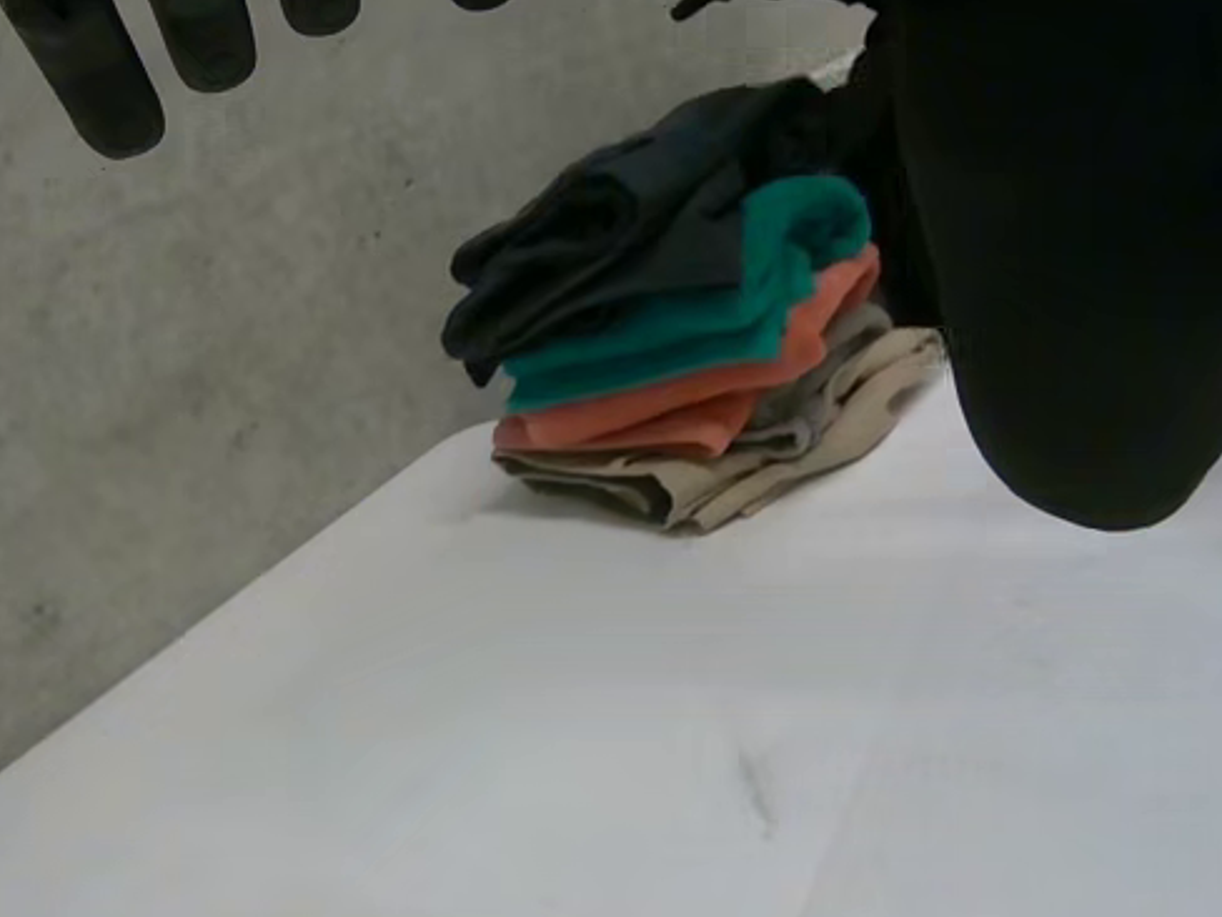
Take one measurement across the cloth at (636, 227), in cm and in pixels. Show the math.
Physical size ≈ 8.5 cm
Opposite edges: (597, 154), (670, 289)
Size in the image = sqrt((670 - 597)^2 + (289 - 154)^2) = 153 px
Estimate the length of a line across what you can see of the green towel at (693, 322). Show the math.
Physical size ≈ 21.6 cm
Opposite edges: (580, 400), (865, 204)
Size in the image = sqrt((865 - 580)^2 + (400 - 204)^2) = 346 px
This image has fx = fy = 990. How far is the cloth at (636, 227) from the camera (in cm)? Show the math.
Depth = focal length * physical size / size in the image = 990 * 8.5 / 153 = 55.0 cm
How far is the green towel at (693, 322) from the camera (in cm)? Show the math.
Depth = focal length * physical size / size in the image = 990 * 21.6 / 346 = 61.8 cm
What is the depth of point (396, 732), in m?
0.497
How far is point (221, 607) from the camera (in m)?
0.773
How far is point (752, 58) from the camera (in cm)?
159.5
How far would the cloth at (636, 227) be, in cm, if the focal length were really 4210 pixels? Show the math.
Depth = focal length * physical size / size in the image = 4210 * 8.5 / 153 = 233.9 cm
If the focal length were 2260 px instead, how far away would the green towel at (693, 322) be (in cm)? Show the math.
Depth = focal length * physical size / size in the image = 2260 * 21.6 / 346 = 141.1 cm
